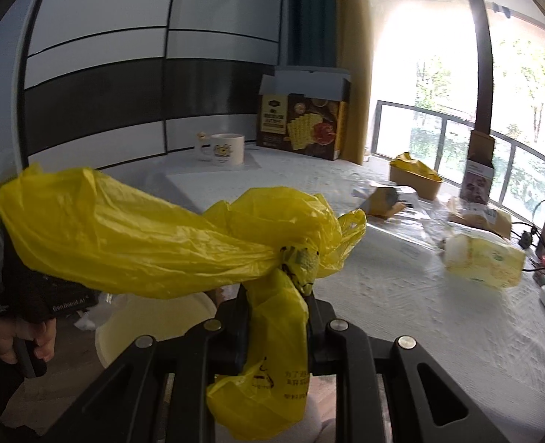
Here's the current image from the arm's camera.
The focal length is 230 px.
Measured point to point, the cracker box at (x=302, y=125) and the yellow plastic bag at (x=141, y=240) are 79.1cm apart.
The estimated distance from point (x=256, y=80) to the mug at (x=226, y=149) is 52.1cm.
Of the yellow plastic bag at (x=141, y=240) and the cracker box at (x=302, y=125), the one in front from the camera's view is the yellow plastic bag.
